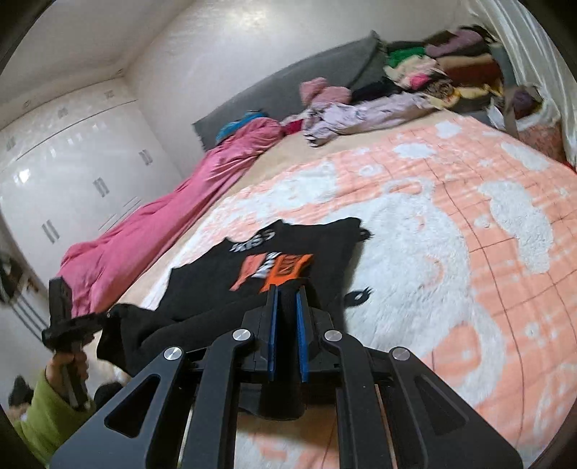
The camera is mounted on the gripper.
Camera-to-point at (202, 191) range in centimetres? A rough figure will do. Reply in plain English. In this image, the depth of the point at (202, 191) is roughly 94 cm.
How much farther than the point at (313, 258) is the point at (123, 295) from the camera in centimetres? A rough figure will do. Reply in plain English. The point at (123, 295) sits deeper in the scene than the point at (313, 258), by 35 cm.
I'd like the distance from the camera to the point at (350, 298). Answer in centimetres. A rough figure will do. Reply in plain English. The camera sees the point at (350, 298) at a depth of 22 cm.
How far back from the lens is the point at (316, 271) in centimetres? A rough figure will do. Reply in plain English. The depth of the point at (316, 271) is 27 cm.
What's the z-distance of the point at (243, 165) from the camera in centimetres? A rough figure will do. Reply in plain English. The scene depth at the point at (243, 165) is 122 cm.
Estimate the camera's range to the point at (206, 122). Answer in centimetres. A rough figure will do. Reply in plain English. Measured from the camera, the point at (206, 122) is 211 cm away.
